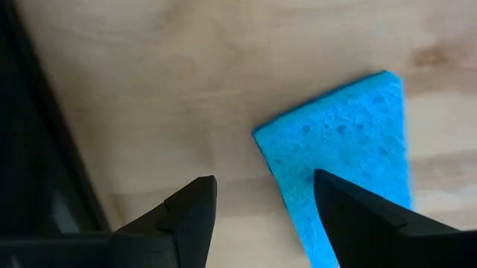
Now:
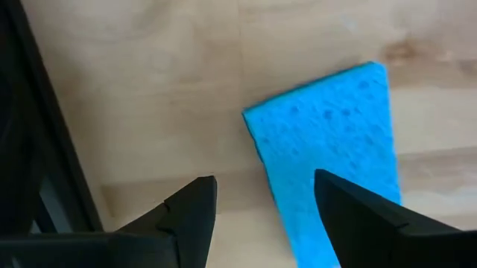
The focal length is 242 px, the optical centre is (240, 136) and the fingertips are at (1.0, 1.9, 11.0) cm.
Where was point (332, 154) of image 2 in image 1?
[344, 166]
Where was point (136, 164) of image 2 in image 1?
[147, 174]
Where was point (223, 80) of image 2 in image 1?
[241, 90]
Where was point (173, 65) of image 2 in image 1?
[191, 72]
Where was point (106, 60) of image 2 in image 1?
[118, 66]
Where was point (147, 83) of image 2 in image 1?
[161, 90]
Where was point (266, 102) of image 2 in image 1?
[275, 120]
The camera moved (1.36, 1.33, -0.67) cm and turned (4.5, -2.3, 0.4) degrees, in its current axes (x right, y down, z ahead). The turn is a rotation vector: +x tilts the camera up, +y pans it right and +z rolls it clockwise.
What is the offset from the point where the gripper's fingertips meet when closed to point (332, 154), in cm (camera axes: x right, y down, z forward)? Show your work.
Same point in image 1: (344, 166)
Lens distortion: small
With the camera's turn undone = (344, 166) rotated by (-4.5, 2.3, -0.4) degrees = (357, 185)
Parallax in y = 185 − 154 = 31 px
Pixels from centre = 185 − 136 = 49 px
Depth = (focal length × move down − pixels from centre × move ahead) / parallax = (242 × 1.33 − 49 × (-0.67)) / 31 = (321.86 − (-32.83)) / 31 = 354.69 / 31 = 11.4 cm
Right of the camera = (x − centre x) × depth / focal length = (332 − 240) × 11.4 / 242 = 4.3 cm
Down from the camera = (y − centre y) × depth / focal length = (154 − 136) × 11.4 / 242 = 0.8 cm
Offset = (right, down, depth) − fingertips = (4.3, 0.8, 11.4) − (1.0, 1.9, 11.0) = (3.3, -1.1, 0.4) cm
Would closing now pinch that exact spot? maybe
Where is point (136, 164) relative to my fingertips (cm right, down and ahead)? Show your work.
Same point in image 1: (147, 174)
Lens distortion: small
With the camera's turn undone = (147, 174) rotated by (-4.5, 2.3, -0.4) degrees = (157, 194)
Parallax in y = 194 − 164 = 30 px
Pixels from centre = 194 − 136 = 58 px
Depth = (focal length × move down − pixels from centre × move ahead) / parallax = (242 × 1.33 − 58 × (-0.67)) / 30 = (321.86 − (-38.86)) / 30 = 360.72 / 30 = 12.0 cm
Right of the camera = (x − centre x) × depth / focal length = (136 − 240) × 12.0 / 242 = -5.2 cm
Down from the camera = (y − centre y) × depth / focal length = (164 − 136) × 12.0 / 242 = 1.4 cm
Offset = (right, down, depth) − fingertips = (-5.2, 1.4, 12.0) − (1.0, 1.9, 11.0) = (-6.2, -0.5, 1.0) cm
Would closing now pinch that exact spot? no
